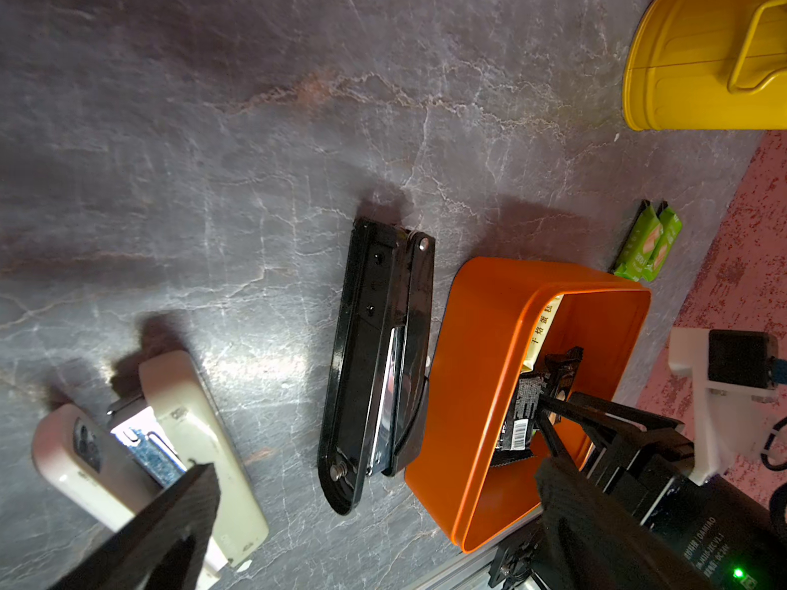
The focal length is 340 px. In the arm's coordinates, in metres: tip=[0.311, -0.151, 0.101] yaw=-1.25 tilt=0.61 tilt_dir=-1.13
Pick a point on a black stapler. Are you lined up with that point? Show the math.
Black stapler: pixel (381, 353)
Going straight down, the gripper lands at: (274, 336)
Gap right in the image: about 0.044 m
Gap up in the image: about -0.011 m
Image right, in the arm's axes = (cos(yaw), sin(yaw)) = (cos(-1.25), sin(-1.25)) = (0.315, -0.949)
Image up, in the arm's axes = (-sin(yaw), cos(yaw)) = (0.949, 0.315)
Move = gap right * image right + gap up * image up = 0.044 * (0.315, -0.949) + (-0.011) * (0.949, 0.315) = (0.003, -0.045) m
New position = tip + move = (0.311, -0.151) + (0.003, -0.045) = (0.314, -0.196) m
Distance to move = sqrt(0.003^2 + (-0.045)^2) = 0.045 m
Lined up (within 0.02 m)? 0.045 >= 0.02, so no
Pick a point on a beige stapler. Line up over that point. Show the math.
Beige stapler: pixel (151, 457)
Going straight down, the gripper lands at: (274, 336)
Gap right in the image: about -0.056 m
Gap up in the image: about -0.019 m
Image right, in the arm's axes = (cos(yaw), sin(yaw)) = (cos(-1.25), sin(-1.25)) = (0.315, -0.949)
Image up, in the arm's axes = (-sin(yaw), cos(yaw)) = (0.949, 0.315)
Move = gap right * image right + gap up * image up = -0.056 * (0.315, -0.949) + (-0.019) * (0.949, 0.315) = (-0.036, 0.047) m
New position = tip + move = (0.311, -0.151) + (-0.036, 0.047) = (0.275, -0.104) m
Distance to move = sqrt((-0.036)^2 + 0.047^2) = 0.059 m
Lined up before moving (within 0.02 m)? 0.059 >= 0.02, so no
